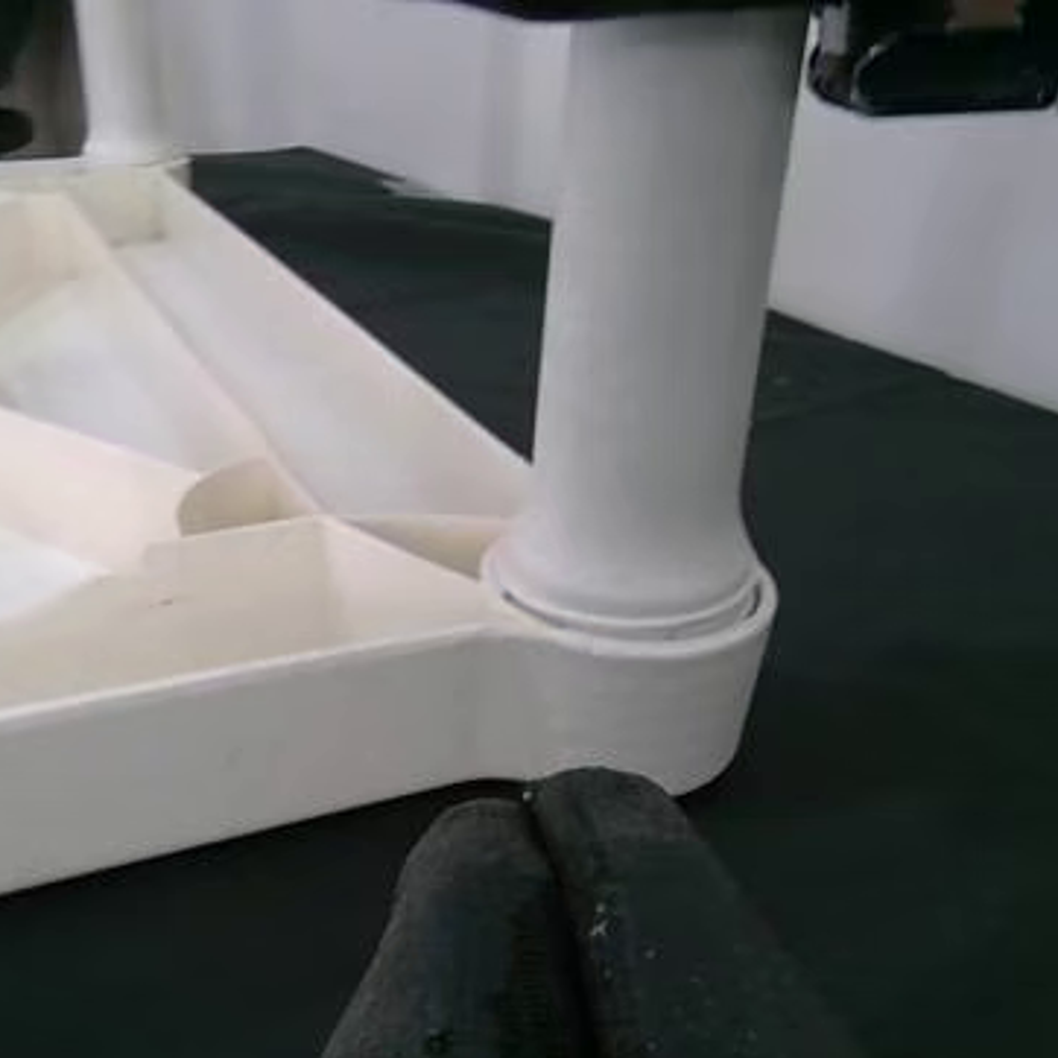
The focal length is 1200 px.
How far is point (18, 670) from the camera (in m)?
0.192
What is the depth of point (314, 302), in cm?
34.3
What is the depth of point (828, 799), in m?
0.227
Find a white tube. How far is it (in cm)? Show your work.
Pixel: (112, 130)
Edge pixels: (83, 84), (156, 78)
Span in pixels = √((156 - 83)² + (84 - 78)²) = 73 px
True span ≈ 3.3 cm
Depth = focal length · true span / span in pixels = 1200 · 3.3 / 73 = 54.2 cm
